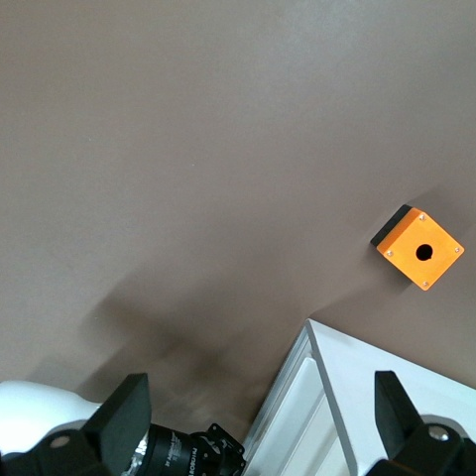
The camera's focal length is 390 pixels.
To pick up the orange box, how wide is it across (cm)? Approx. 9.4 cm
Find the depth of the orange box. Measure in cm. Approx. 46.8 cm
